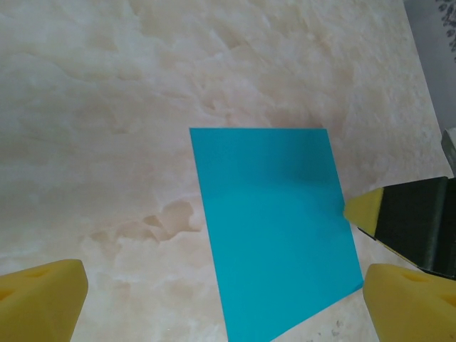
Based on this wrist cam shot, is the sheet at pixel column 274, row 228 left of where the TCP is now? True or false?
false
What's the camera depth reading for the sheet (millimeters)? A rough figure will do. Digits only.
267
